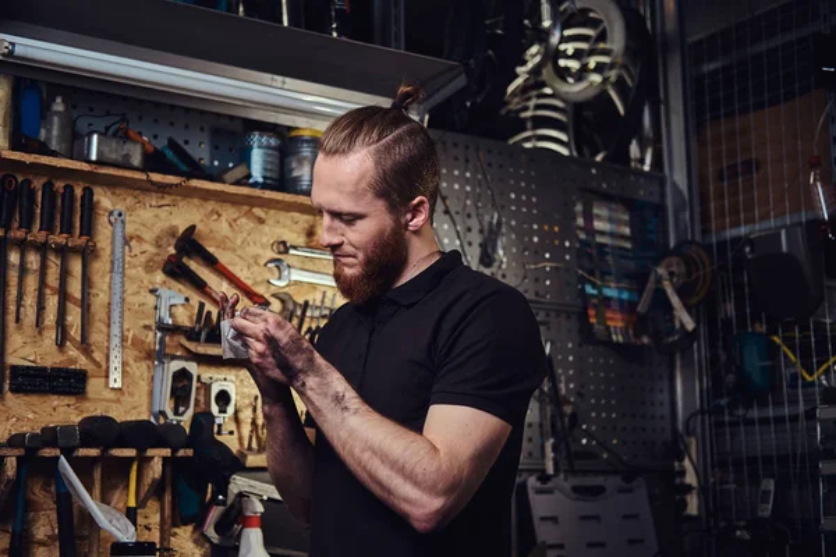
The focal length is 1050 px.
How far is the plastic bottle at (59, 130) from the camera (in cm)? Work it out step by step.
Edges: (59, 94), (59, 156)
Physical span ≈ 16.7 cm
Apparent span = 156 - 94 = 62 px
Depth = focal length · physical span / apparent span = 1050 · 16.7 / 62 = 282.8 cm
